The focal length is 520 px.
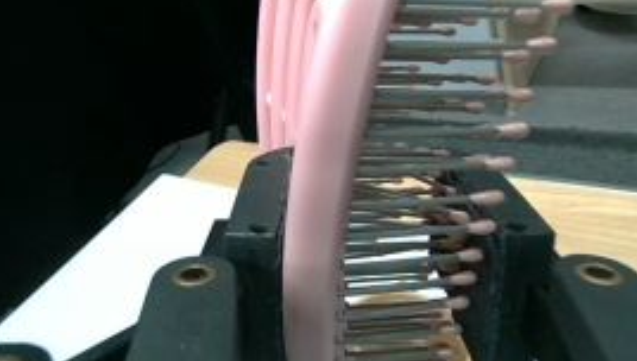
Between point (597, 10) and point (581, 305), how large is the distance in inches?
80.87

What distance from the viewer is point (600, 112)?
1398mm

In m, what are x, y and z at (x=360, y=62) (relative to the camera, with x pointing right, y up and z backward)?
(0.005, 0.014, -0.060)

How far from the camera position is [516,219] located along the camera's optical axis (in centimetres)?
8.0

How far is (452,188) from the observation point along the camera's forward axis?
0.288 feet

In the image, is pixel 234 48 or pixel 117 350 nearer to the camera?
pixel 117 350

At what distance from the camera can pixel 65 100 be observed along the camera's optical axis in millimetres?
1349

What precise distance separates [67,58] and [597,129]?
1.410 meters

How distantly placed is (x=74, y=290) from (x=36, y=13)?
1025 millimetres

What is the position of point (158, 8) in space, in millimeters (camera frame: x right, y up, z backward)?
(-468, 504, -1487)

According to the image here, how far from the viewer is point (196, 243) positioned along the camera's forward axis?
49.7 centimetres

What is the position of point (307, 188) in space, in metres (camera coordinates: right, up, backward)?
(-0.001, -0.001, -0.064)

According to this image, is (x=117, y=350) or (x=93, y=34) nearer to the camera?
(x=117, y=350)

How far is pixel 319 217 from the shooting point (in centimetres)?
6.5

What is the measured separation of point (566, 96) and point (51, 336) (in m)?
1.465

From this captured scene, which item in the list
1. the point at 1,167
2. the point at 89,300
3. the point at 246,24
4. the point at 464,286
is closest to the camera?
the point at 464,286

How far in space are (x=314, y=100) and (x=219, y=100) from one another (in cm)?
164.3

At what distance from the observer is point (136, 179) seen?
161.8 centimetres

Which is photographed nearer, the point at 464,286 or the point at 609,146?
the point at 464,286

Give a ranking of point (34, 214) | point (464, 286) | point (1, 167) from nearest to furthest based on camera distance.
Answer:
point (464, 286)
point (1, 167)
point (34, 214)

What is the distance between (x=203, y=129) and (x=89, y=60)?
45.8cm

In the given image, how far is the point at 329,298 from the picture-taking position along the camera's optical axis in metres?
0.070

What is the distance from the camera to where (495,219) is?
0.263 ft
